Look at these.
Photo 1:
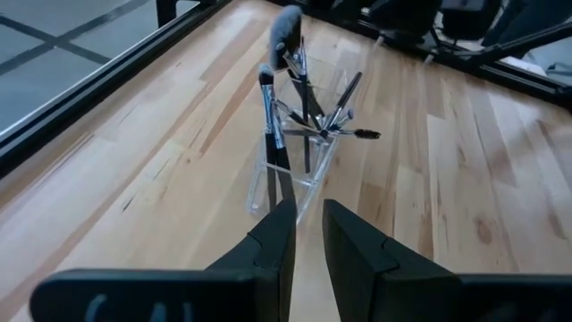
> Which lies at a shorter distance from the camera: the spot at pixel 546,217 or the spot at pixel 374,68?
The spot at pixel 546,217.
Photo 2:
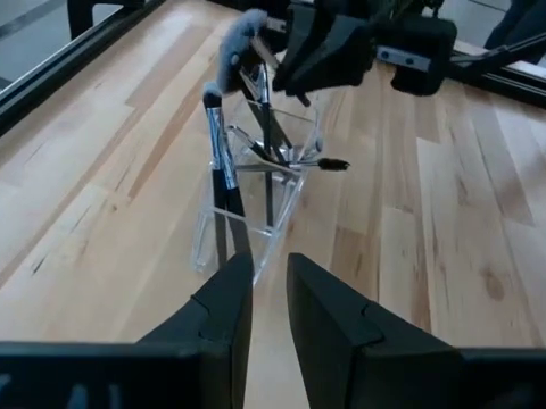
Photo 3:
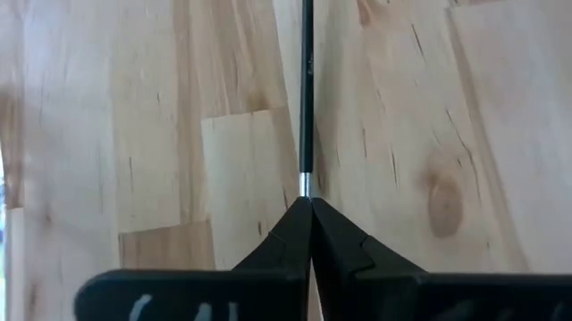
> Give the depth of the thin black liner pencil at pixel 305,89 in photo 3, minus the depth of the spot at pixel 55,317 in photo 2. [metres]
-0.089 m.
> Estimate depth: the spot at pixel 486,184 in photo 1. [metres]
0.389 m.
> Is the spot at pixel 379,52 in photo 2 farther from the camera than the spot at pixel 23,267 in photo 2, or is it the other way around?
The spot at pixel 379,52 in photo 2.
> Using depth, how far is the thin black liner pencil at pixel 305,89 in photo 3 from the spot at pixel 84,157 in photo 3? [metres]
0.113 m.
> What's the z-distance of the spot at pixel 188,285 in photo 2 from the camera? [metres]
0.272 m.
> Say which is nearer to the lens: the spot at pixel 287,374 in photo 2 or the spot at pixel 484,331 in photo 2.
The spot at pixel 287,374 in photo 2.
